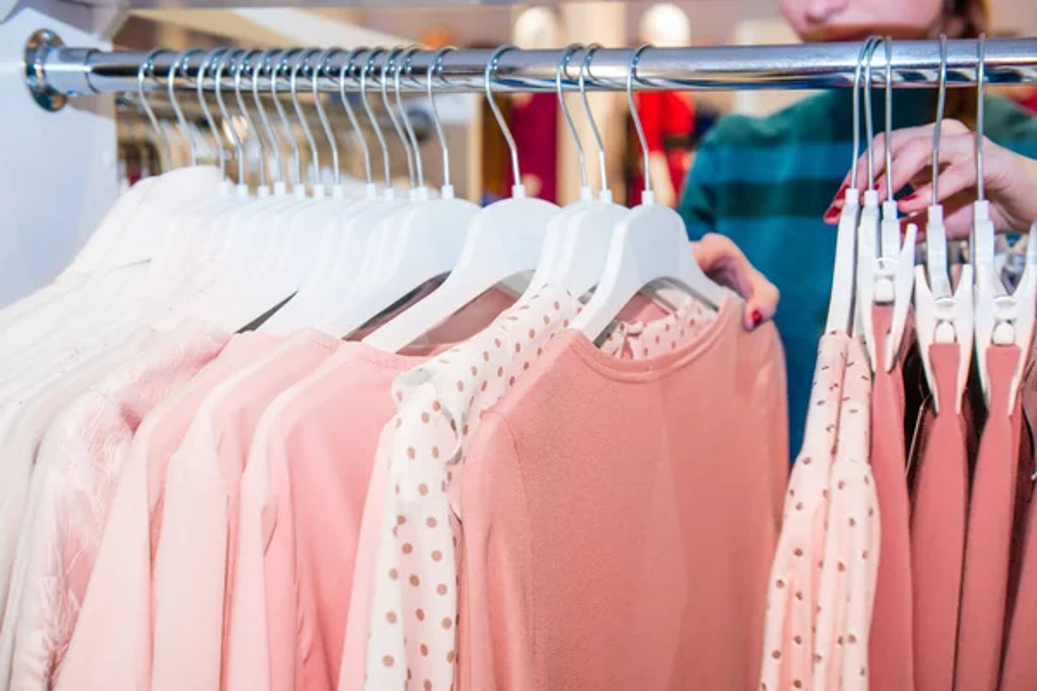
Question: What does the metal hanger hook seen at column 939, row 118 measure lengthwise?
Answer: Best guess, 0.093 m.

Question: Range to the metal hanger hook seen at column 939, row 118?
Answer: The camera is 0.854 m from the metal hanger hook seen at column 939, row 118.

